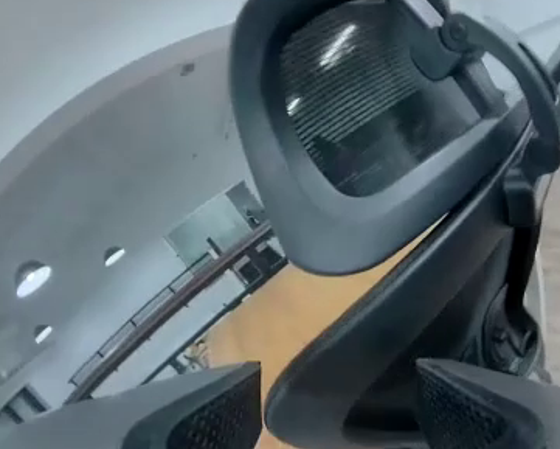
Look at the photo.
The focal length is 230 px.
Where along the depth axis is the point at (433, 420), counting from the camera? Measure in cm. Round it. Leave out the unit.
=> 5
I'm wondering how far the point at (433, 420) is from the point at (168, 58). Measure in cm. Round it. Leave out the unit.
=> 180
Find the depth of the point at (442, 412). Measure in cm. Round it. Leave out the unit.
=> 5
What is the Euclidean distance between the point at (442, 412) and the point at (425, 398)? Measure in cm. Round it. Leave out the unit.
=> 1
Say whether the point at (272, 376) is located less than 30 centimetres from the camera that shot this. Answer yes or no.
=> No.
